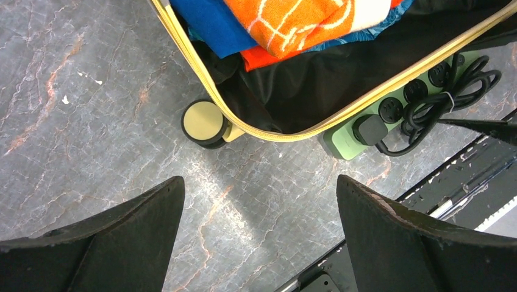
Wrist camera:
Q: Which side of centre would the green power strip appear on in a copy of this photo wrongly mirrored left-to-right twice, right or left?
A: Right
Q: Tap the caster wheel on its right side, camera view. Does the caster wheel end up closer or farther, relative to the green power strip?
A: Farther
